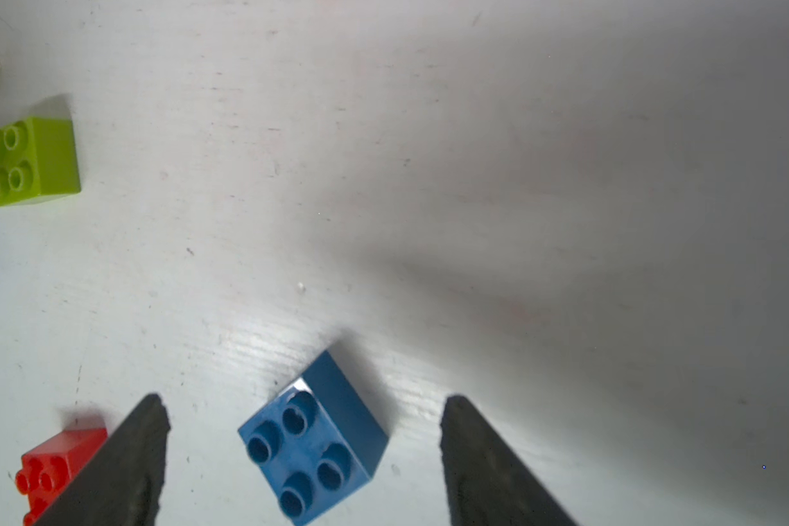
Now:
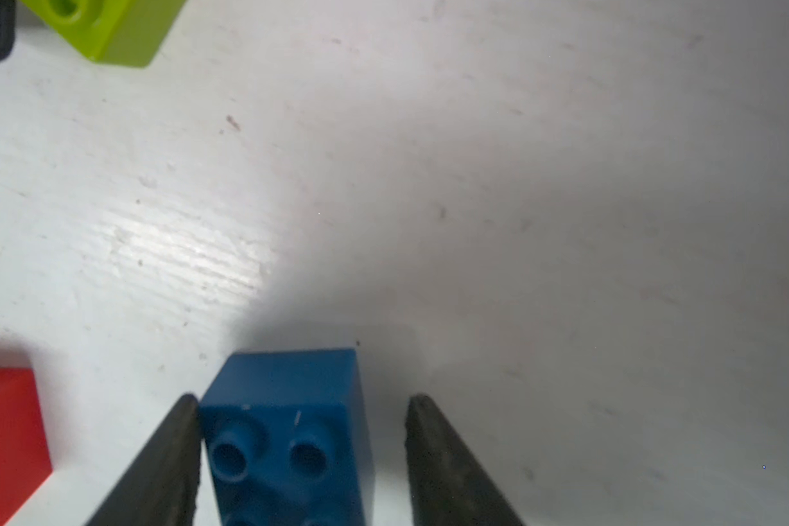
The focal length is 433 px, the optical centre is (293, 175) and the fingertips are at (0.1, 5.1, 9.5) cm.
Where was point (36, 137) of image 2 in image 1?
[98, 276]
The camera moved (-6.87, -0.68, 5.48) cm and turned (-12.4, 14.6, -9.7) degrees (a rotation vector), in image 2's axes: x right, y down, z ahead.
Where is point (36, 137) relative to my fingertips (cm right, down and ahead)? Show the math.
Same point in image 1: (98, 276)
Lens distortion: small
With the camera's turn undone = (98, 276) rotated by (12.4, -14.6, 9.7) degrees = (-58, 140)
Disparity in x = -58 - 36 = -94 px
Pixels from centre = -58 - 293 = -351 px
Depth = (focal length * move right - pixels from centre * move ahead) / disparity = (433 * (-6.87) - (-351) * 5.48) / (-94) = (-2974.71 - (-1923.48)) / (-94) = -1051.23 / (-94) = 11.2 cm
Right of the camera = (x - centre x) * depth / focal length = (36 - 293) * 11.2 / 433 = -6.6 cm
Down from the camera = (y - centre y) * depth / focal length = (137 - 175) * 11.2 / 433 = -1.0 cm
Offset = (right, down, depth) - fingertips = (-6.6, -1.0, 11.2) - (0.1, 5.1, 9.5) = (-6.7, -6.1, 1.7) cm
Would the fingertips close on that exact spot? no
